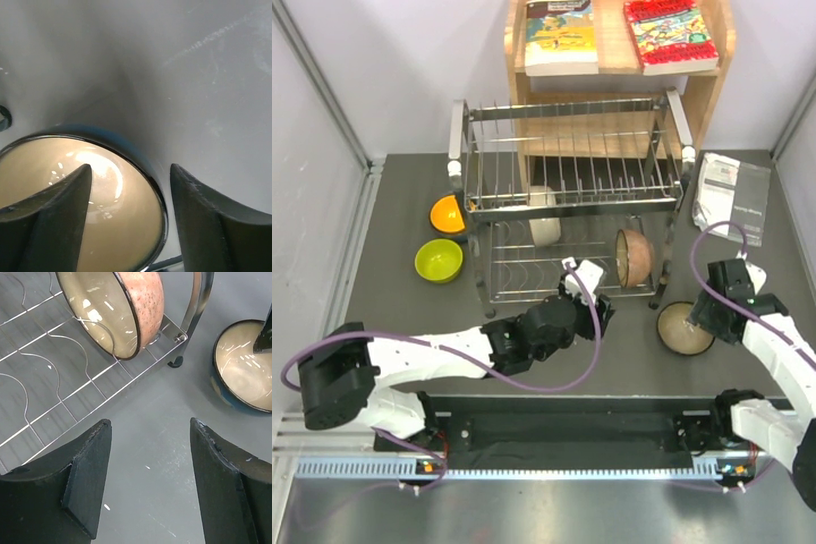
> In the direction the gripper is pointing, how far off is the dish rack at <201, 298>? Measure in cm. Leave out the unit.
13.8
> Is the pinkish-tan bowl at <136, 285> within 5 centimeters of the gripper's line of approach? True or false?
true
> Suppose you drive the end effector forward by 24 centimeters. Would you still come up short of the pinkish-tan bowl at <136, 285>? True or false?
false
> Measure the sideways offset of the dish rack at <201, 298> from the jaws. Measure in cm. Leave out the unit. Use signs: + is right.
4.8
